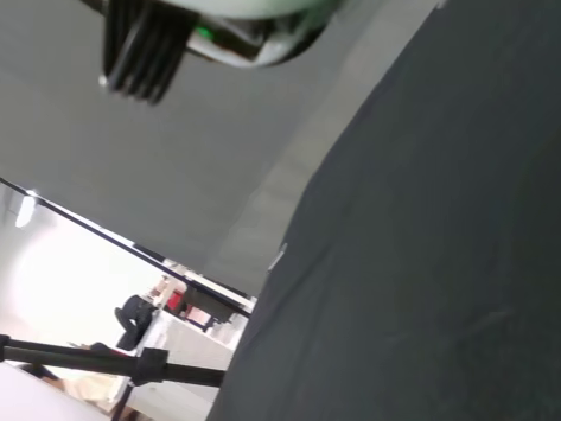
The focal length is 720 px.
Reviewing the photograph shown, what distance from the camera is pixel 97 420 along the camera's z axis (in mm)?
2570

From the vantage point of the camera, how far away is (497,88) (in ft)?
1.343

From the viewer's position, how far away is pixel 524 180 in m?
0.302

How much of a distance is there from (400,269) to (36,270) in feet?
22.568

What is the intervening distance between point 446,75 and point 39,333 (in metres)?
6.593

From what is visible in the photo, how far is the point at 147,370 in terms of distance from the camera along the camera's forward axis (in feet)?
2.594

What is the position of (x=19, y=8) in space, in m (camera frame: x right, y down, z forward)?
(-0.610, -0.473, 1.700)

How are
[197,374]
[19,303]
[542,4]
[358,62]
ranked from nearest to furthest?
[542,4] → [197,374] → [358,62] → [19,303]

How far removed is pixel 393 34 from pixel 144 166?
773 millimetres

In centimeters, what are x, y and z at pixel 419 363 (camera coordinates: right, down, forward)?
(5.7, 6.3, 30.0)

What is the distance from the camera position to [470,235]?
0.324 meters

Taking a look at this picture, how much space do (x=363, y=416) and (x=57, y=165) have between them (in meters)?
1.835

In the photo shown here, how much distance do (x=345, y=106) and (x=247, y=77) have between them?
235mm

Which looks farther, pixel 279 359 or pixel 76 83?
pixel 76 83

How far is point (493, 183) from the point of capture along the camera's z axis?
0.333 metres

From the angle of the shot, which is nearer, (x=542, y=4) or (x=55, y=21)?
(x=542, y=4)

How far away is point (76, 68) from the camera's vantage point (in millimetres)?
1771

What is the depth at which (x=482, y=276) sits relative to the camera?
289 mm

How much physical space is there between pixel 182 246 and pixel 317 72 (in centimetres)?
76.2

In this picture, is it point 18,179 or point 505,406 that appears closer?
point 505,406

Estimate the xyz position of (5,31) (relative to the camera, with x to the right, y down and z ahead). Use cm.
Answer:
(-66.7, -43.5, 176.0)

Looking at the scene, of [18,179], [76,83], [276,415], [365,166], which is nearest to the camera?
[276,415]

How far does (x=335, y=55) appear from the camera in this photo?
157.9cm
